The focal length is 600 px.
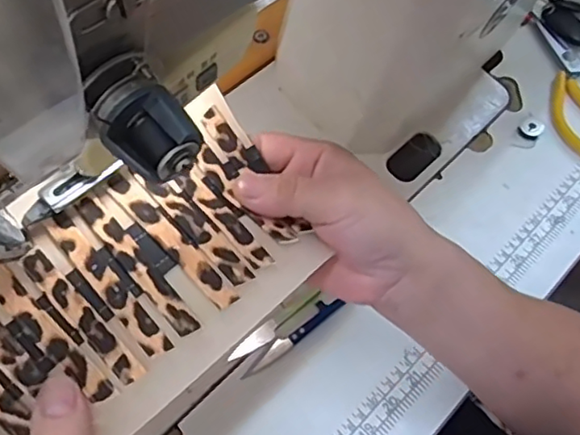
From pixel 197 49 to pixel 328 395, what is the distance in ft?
0.97

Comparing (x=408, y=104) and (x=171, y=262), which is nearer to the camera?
(x=171, y=262)

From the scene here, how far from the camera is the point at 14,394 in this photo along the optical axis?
10.04 inches

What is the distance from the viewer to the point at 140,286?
27.0 cm

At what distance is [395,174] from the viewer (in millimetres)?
507

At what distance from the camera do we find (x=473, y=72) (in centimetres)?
55.0

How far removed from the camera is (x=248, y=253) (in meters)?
0.29

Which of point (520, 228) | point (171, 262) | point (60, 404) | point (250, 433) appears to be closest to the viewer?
point (60, 404)

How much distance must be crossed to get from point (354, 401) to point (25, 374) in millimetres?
232

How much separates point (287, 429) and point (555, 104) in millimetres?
366

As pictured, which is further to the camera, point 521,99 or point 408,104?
point 521,99

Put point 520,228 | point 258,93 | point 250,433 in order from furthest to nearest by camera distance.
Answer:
point 258,93
point 520,228
point 250,433

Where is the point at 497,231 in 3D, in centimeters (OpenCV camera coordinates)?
(16.8, 1.1, 47.9)

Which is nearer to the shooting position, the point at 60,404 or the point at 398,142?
the point at 60,404

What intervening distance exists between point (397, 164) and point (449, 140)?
2.20 inches

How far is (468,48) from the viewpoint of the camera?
531mm

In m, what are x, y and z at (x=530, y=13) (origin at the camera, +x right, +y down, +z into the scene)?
(0.239, -0.203, 0.578)

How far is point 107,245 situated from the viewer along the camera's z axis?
0.27m

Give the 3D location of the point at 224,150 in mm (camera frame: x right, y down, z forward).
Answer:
(-34, -35, 308)

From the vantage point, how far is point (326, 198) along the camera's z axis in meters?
0.29

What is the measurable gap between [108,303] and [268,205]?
3.41 inches

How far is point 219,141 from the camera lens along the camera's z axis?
0.31 meters

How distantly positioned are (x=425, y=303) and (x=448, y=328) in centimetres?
2.3
